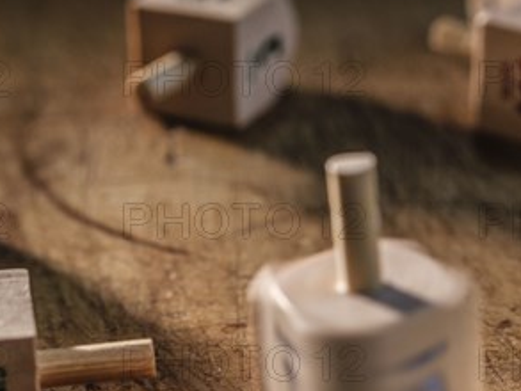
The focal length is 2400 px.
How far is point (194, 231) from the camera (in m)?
0.392
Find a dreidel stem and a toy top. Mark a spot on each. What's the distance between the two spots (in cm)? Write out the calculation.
Dreidel stem: pixel (354, 221), depth ≈ 29.7 cm
Toy top: pixel (367, 306), depth ≈ 29.6 cm
Offset across the image ≈ 1.1 cm
Depth offset = 29.7 - 29.6 = 0.1 cm
Total distance = √(offset across the image² + depth offset²) = √(1.1² + 0.1²) = 1.1 cm
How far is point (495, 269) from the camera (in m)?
0.379
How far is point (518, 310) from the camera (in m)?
0.365
